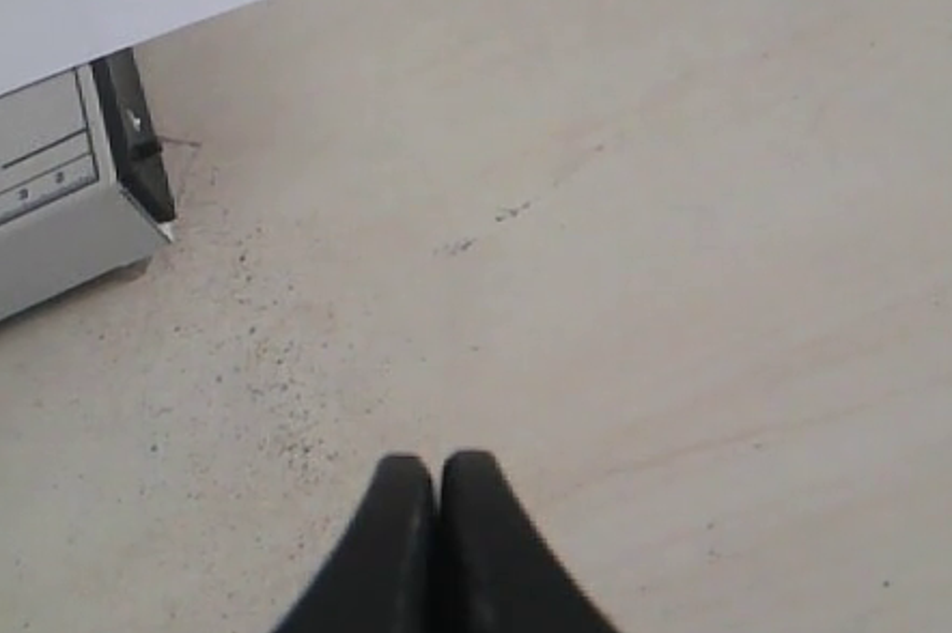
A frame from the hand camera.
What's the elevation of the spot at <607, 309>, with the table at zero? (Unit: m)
0.00

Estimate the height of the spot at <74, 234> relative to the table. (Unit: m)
0.03

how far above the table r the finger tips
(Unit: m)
0.11

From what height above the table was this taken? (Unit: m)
0.23

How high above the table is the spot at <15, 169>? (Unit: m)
0.04

